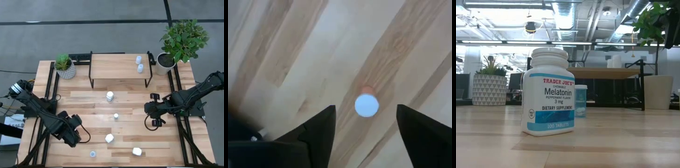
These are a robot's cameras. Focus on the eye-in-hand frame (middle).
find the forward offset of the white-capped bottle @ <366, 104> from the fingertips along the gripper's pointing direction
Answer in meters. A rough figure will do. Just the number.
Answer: 0.05
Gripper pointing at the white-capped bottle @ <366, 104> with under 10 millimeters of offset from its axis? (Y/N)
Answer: N
